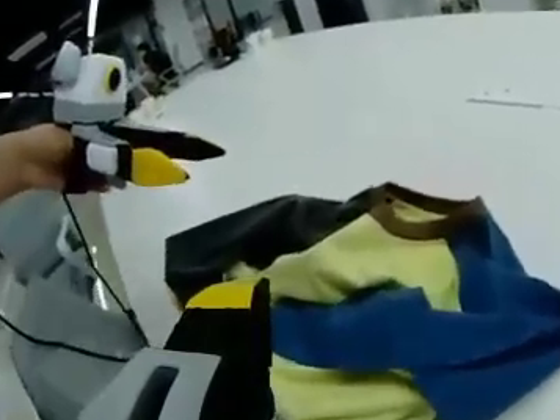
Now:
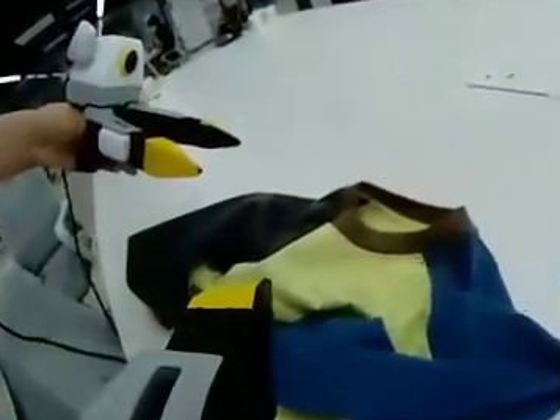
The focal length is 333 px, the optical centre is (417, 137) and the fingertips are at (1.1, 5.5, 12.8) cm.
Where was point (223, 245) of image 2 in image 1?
[262, 241]
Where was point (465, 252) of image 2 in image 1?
[484, 232]
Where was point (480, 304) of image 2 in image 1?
[501, 271]
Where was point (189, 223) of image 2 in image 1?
[227, 223]
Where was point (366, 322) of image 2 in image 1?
[409, 291]
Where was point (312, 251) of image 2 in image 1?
[355, 239]
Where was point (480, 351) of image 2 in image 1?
[504, 306]
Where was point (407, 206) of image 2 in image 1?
[426, 201]
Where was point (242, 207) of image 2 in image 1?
[279, 207]
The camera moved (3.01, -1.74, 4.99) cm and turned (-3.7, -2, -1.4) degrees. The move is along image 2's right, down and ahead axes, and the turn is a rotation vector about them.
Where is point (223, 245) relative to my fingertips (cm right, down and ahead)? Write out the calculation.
Same point in image 1: (262, 241)
Lens distortion: too large to triangulate
Depth ≈ 25.4 cm
Right of the camera ≈ -17.6 cm
Down from the camera ≈ 9.8 cm
From the fingertips = (right, down, depth) - fingertips = (-17.6, 9.8, 25.4) - (1.1, 5.5, 12.8) = (-18.7, 4.3, 12.6) cm
Is that point where the fingertips would close? no
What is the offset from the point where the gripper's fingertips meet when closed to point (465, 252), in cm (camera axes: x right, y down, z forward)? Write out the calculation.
Same point in image 1: (484, 232)
Lens distortion: small
Corrected for the turn = (484, 232) rotated by (3.7, 2, 1.4) degrees = (493, 211)
Shift in y = 211 - 252 = -41 px
Pixels from centre = 211 - 137 = 74 px
Depth = (focal length × move down - pixels from centre × move ahead) / shift = (333 × (-1.74) - 74 × 4.99) / (-41) = (-579.42 - 369.26) / (-41) = -948.68 / (-41) = 23.1 cm
Right of the camera ≈ 3.5 cm
Down from the camera ≈ 8.4 cm
From the fingertips = (right, down, depth) - fingertips = (3.5, 8.4, 23.1) - (1.1, 5.5, 12.8) = (2.4, 2.9, 10.3) cm
Is that point where the fingertips would close? no
